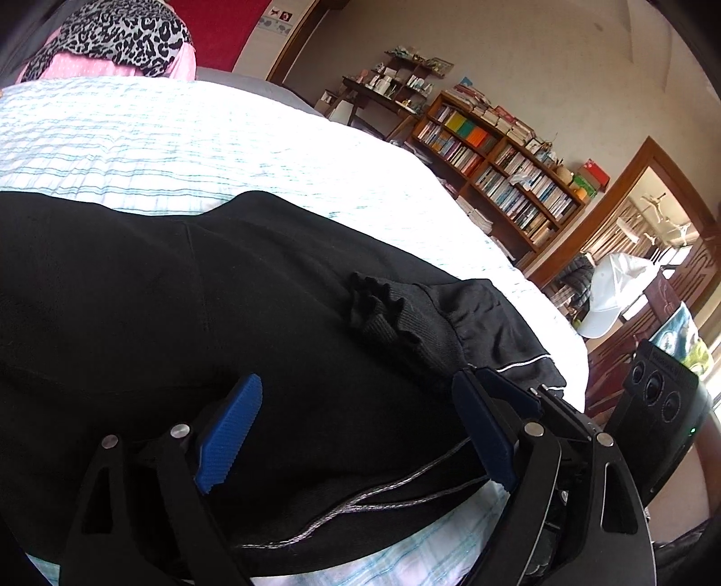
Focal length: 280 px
[request] Which sits in front relative to the camera, the spot at (273, 107) or the spot at (180, 290)?
[reply] The spot at (180, 290).
[request] Compute the norm of the vector from the spot at (529, 176) to the bookshelf @ (500, 166).
[reply] 25.9cm.
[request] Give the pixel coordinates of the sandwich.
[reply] Not in this picture.
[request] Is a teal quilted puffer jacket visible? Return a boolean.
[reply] False
